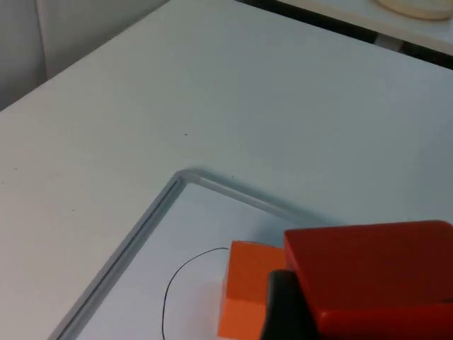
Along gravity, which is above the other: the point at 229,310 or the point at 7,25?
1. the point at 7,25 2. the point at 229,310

1

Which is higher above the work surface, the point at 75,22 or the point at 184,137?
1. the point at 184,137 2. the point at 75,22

2

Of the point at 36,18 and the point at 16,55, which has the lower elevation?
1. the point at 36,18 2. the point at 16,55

2

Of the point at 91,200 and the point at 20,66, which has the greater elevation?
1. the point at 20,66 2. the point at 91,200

1

